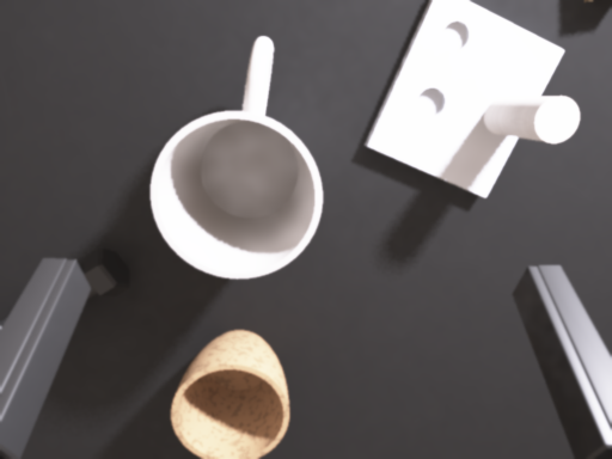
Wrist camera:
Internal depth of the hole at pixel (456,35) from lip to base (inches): 0.2
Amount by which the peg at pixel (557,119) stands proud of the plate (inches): 2.6
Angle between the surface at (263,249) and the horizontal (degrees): 87
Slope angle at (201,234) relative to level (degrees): 87
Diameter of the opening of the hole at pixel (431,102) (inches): 0.8
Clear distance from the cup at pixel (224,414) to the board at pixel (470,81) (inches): 6.3
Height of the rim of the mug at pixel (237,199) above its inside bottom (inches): 3.7
